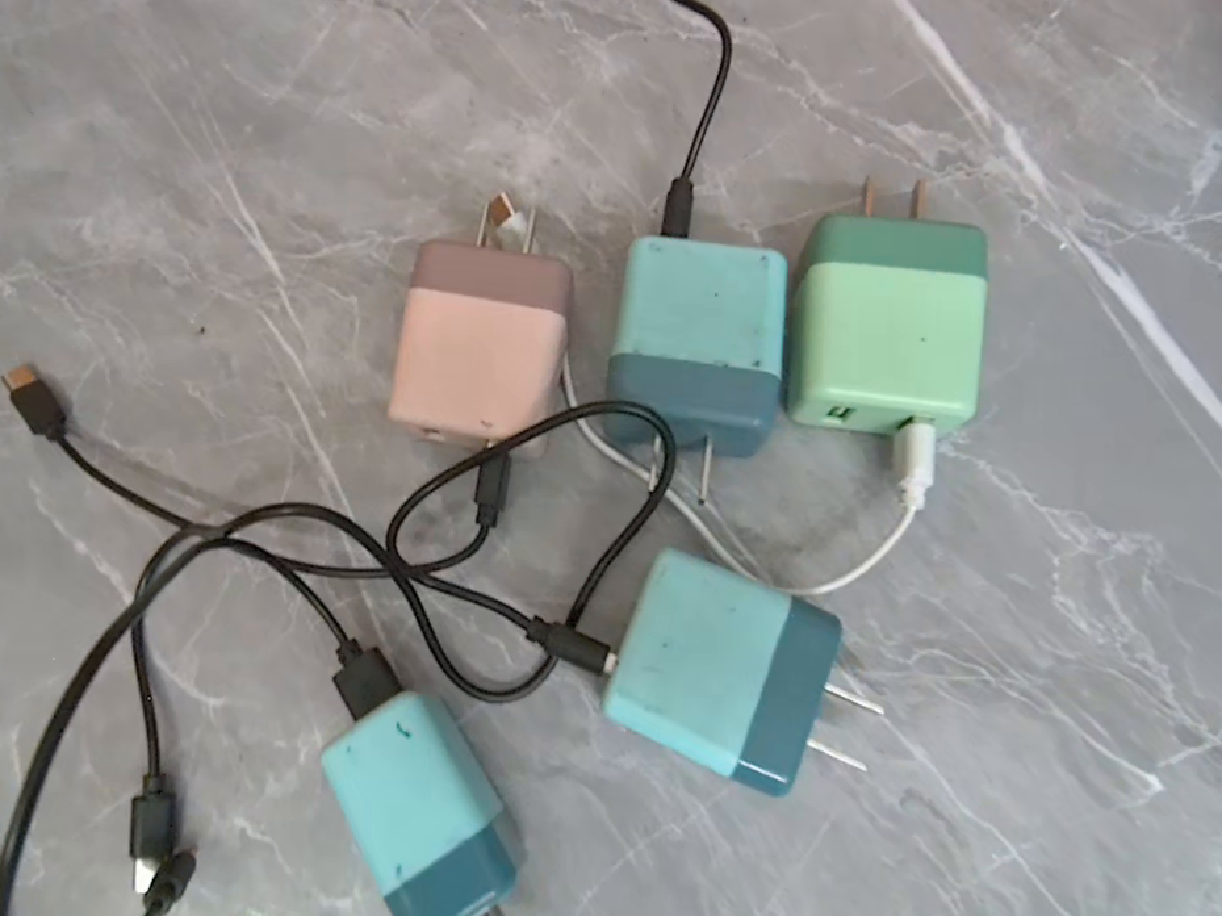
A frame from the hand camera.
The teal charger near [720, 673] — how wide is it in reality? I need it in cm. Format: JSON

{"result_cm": 4}

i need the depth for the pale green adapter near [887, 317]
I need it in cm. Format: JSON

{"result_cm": 21}

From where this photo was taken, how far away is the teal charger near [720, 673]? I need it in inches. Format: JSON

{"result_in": 8}

